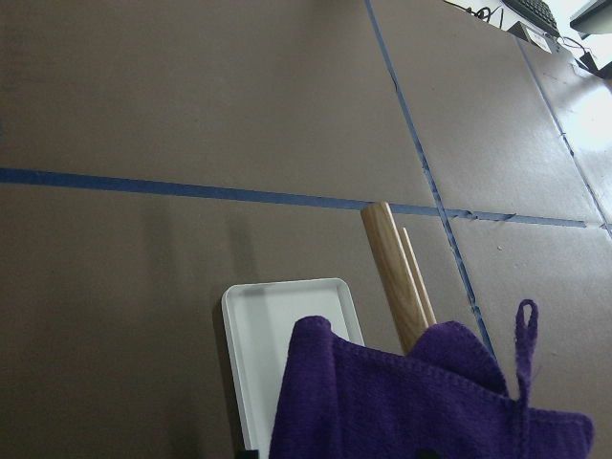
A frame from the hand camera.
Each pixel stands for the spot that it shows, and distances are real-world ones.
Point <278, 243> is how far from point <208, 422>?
about 5.5 inches
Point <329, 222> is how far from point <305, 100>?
about 5.3 inches
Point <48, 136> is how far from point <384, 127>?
about 13.0 inches
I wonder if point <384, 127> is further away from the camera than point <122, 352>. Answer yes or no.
yes
